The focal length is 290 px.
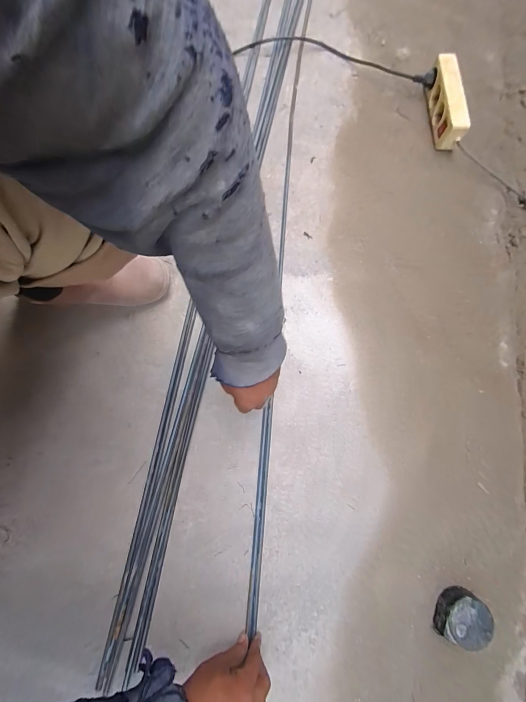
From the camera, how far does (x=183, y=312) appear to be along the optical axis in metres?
0.525

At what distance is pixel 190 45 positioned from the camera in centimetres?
13.2

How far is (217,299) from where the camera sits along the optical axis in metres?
0.254

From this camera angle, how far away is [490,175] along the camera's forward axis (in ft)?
1.914

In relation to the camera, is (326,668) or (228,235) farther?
(326,668)

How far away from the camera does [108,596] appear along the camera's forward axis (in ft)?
1.410

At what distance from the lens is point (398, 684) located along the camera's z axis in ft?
1.340

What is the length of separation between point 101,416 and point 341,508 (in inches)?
16.48

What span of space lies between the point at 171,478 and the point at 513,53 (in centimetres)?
115.4

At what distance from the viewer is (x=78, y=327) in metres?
0.516

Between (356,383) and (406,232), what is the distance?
314 mm

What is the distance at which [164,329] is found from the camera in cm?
51.8

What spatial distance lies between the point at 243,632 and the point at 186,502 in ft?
0.636

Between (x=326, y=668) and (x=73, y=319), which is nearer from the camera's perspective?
(x=326, y=668)

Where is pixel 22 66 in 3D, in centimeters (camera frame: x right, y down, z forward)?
(-8.6, -10.2, 10.5)

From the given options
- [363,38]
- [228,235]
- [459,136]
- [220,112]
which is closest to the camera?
[220,112]

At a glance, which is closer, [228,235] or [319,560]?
[228,235]

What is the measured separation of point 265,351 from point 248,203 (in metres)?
0.162

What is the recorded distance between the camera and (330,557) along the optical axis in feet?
1.467

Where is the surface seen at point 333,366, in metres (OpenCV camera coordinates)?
(0.122, 0.027, 0.507)

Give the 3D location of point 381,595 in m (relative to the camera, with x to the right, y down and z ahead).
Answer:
(0.179, 0.370, 0.439)

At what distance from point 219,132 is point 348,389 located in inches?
16.70

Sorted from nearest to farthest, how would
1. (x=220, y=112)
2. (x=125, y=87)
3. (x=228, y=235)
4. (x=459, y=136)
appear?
(x=125, y=87) → (x=220, y=112) → (x=228, y=235) → (x=459, y=136)
